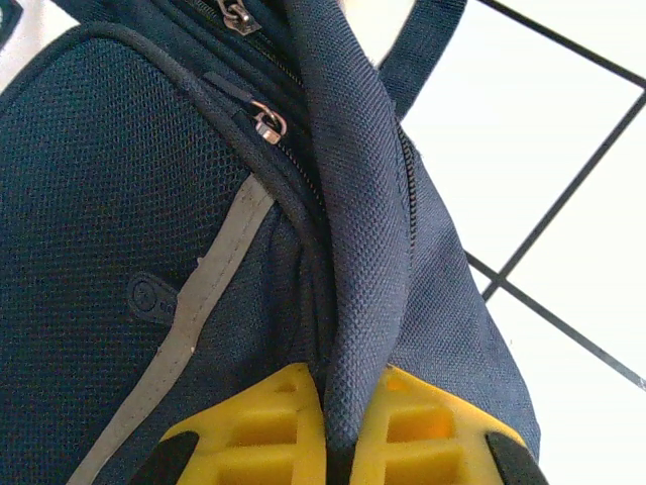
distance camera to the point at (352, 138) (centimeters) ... 9
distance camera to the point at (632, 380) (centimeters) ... 15
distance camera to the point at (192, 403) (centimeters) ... 12
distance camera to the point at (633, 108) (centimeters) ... 16
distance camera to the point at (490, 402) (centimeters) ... 12
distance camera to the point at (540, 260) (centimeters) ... 16
